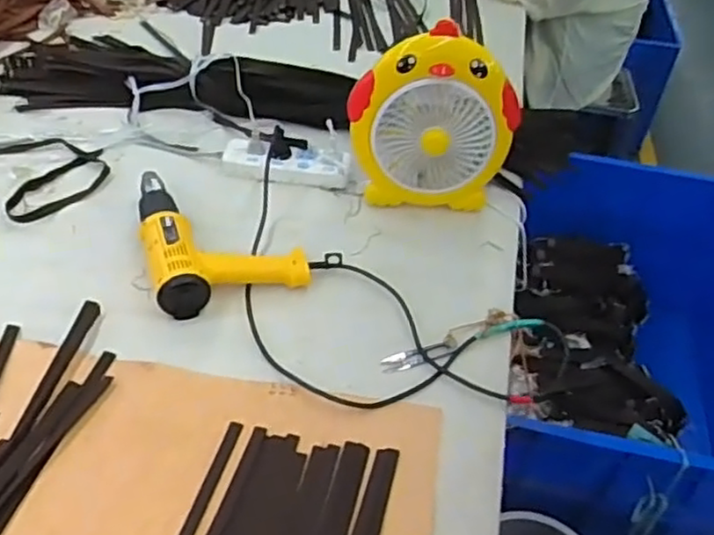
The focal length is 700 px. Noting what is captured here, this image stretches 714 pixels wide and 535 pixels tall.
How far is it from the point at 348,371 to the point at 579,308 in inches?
34.83

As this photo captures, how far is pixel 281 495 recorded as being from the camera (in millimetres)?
740

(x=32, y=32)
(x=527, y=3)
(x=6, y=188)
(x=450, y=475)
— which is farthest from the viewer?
(x=527, y=3)

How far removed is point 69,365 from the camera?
848 millimetres

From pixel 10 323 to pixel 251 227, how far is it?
1.101 ft

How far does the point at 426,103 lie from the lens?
1012 mm

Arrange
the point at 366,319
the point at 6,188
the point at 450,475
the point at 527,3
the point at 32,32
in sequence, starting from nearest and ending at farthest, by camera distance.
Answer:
the point at 450,475, the point at 366,319, the point at 6,188, the point at 32,32, the point at 527,3

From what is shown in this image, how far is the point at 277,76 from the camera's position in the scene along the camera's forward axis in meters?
1.212

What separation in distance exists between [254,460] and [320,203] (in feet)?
1.511

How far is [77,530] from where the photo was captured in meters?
0.710

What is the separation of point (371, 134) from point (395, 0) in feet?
2.615

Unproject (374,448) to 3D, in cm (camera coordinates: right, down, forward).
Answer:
(2.0, 20.5, 78.7)

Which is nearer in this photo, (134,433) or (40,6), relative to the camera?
(134,433)

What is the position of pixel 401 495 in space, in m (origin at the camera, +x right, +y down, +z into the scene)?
(0.048, 0.245, 0.743)

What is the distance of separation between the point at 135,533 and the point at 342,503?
0.689 feet

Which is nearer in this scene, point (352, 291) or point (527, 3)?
point (352, 291)

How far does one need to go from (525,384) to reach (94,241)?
0.829 metres

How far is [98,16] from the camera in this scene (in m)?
1.510

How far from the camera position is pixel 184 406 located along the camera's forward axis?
32.23 inches

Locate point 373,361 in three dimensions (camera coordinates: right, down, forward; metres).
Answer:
(0.021, 0.119, 0.878)

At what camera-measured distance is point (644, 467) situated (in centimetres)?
110.7

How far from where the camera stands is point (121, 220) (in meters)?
1.039
